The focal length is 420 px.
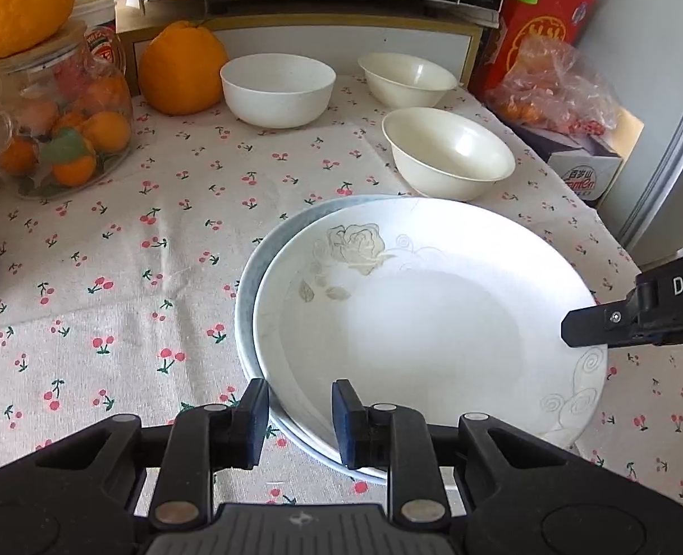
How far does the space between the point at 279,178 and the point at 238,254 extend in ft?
0.294

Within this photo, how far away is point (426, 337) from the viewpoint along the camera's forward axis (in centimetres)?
20.8

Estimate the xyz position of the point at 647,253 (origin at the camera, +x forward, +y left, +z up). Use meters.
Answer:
(0.778, -0.719, 0.062)

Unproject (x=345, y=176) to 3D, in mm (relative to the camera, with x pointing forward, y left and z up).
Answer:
(338, -5, 83)

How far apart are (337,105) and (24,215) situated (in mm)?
327

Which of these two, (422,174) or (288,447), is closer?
(288,447)

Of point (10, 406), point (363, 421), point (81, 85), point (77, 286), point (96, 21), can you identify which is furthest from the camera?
point (96, 21)

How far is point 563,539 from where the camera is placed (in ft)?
0.158

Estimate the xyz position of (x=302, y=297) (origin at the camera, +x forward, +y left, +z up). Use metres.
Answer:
(0.202, 0.019, -0.010)

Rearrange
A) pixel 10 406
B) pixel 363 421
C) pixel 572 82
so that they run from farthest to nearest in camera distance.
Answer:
1. pixel 572 82
2. pixel 10 406
3. pixel 363 421

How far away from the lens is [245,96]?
0.328 metres

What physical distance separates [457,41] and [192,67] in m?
0.396

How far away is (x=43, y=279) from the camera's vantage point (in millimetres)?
225

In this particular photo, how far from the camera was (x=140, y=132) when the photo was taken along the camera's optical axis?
342 millimetres

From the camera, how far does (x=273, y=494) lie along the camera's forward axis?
16.9 centimetres

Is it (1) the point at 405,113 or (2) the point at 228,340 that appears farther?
(1) the point at 405,113

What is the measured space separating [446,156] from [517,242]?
6.75 inches

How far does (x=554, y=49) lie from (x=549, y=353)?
0.681 meters

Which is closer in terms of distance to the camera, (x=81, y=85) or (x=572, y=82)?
(x=81, y=85)

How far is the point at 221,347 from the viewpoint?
8.52 inches

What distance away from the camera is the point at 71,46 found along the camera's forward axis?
22.6 cm

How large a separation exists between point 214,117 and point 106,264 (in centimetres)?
20.7

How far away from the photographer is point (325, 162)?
0.347 metres
